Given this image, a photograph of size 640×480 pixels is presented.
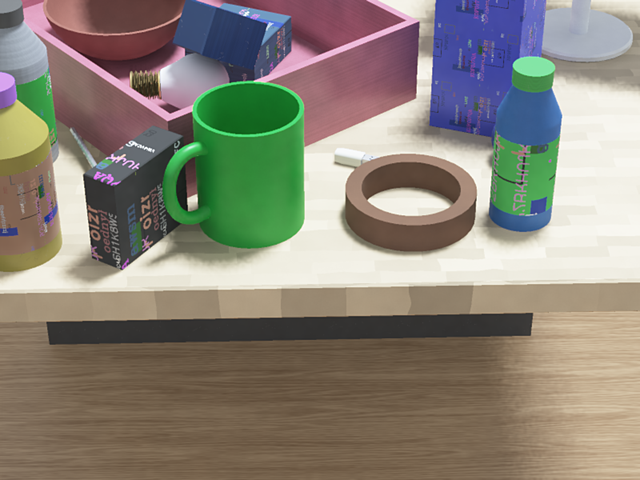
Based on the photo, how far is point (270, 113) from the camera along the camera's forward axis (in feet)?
3.598

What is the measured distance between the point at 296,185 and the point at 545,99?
19.2cm

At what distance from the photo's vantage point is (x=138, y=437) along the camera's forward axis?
201.9cm

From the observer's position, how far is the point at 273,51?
4.228 feet

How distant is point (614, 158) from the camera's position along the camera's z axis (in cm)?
118.2

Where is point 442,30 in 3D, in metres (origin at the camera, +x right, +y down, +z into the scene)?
(0.100, -0.170, 1.169)

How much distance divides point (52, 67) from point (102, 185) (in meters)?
0.224

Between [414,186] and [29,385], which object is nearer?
[414,186]

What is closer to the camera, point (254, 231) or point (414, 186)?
point (254, 231)

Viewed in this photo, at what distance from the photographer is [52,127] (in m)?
1.162

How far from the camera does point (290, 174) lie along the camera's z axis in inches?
41.53

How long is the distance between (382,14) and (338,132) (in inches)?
4.51

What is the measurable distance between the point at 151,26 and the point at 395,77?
264mm

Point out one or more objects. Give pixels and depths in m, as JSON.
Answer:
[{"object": "bowl", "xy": [114, 22], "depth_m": 1.365}]

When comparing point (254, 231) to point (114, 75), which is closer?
point (254, 231)

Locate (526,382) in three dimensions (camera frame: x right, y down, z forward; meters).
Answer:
(0.303, 0.210, 2.113)

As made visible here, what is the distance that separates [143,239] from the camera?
1064 millimetres

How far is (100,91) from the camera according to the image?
1.151 meters
